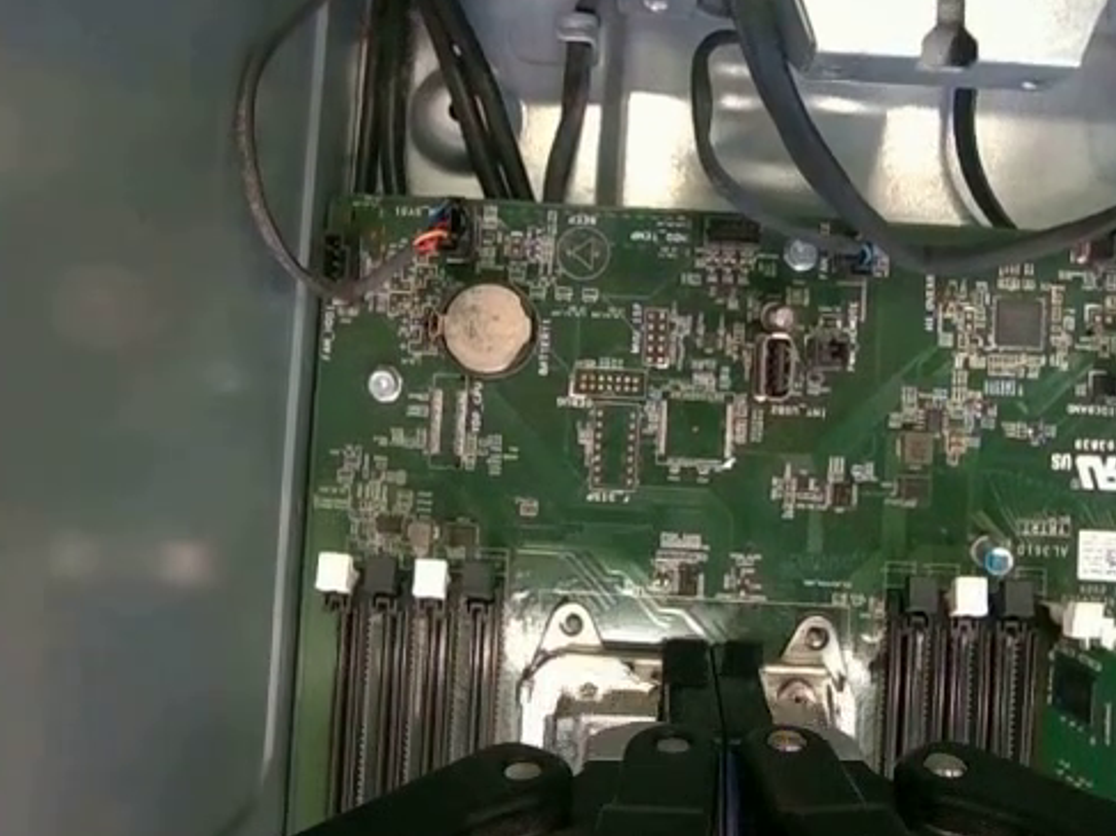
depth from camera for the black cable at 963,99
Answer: Seen from the camera, the black cable at 963,99 lies at a depth of 21.9 centimeters.
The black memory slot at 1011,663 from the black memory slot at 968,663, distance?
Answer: As the crow flies, the black memory slot at 1011,663 to the black memory slot at 968,663 is 1.0 centimeters.
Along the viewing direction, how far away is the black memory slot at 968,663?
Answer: The black memory slot at 968,663 lies at roughly 20.3 centimeters from the camera.
